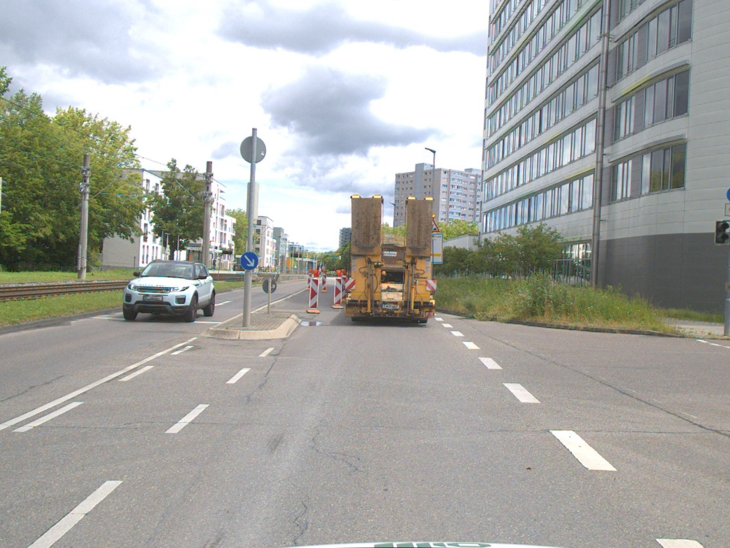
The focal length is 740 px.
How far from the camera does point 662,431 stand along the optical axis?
728 cm

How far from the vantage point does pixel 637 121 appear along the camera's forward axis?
3827cm

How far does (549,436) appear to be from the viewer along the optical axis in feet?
22.9

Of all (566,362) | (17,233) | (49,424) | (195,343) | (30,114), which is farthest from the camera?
(30,114)

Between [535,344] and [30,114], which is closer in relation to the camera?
[535,344]

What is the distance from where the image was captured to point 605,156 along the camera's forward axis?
141ft

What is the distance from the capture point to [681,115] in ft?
112

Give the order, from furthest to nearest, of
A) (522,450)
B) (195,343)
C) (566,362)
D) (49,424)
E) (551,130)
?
(551,130)
(195,343)
(566,362)
(49,424)
(522,450)

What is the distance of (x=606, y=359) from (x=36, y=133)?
6814 cm

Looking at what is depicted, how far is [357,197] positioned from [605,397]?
1174 centimetres

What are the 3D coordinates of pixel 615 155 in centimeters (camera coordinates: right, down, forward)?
(1424, -639, 4128)

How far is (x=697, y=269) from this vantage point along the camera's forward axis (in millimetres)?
32797

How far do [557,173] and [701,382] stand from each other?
1723 inches

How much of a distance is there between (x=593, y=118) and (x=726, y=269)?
1666 cm

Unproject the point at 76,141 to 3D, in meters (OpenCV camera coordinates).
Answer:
(-30.41, -13.36, 78.99)

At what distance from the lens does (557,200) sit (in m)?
52.1

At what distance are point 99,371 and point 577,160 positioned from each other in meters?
42.3

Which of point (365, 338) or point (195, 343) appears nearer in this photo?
point (195, 343)

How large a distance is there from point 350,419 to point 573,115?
4577cm

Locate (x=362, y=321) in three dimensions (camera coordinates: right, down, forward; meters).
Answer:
(-0.05, 1.37, 22.24)

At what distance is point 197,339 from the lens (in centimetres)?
1576

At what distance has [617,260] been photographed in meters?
40.2

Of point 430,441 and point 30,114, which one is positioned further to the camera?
point 30,114
